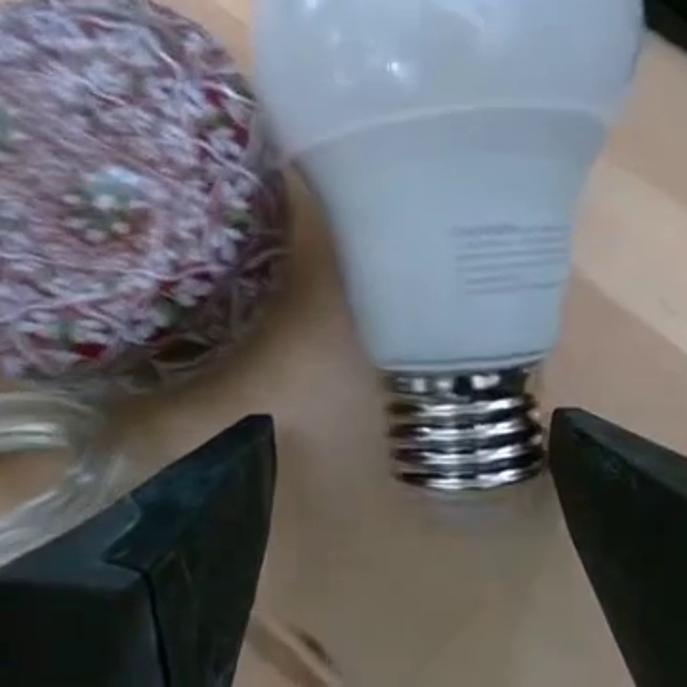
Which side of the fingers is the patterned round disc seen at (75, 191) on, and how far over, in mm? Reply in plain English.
Measured sideways from the fingers, the position of the patterned round disc seen at (75, 191) is 47mm to the left.
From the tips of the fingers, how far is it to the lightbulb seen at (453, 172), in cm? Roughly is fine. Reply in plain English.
The gap between the jaw tips and the lightbulb seen at (453, 172) is about 5cm.
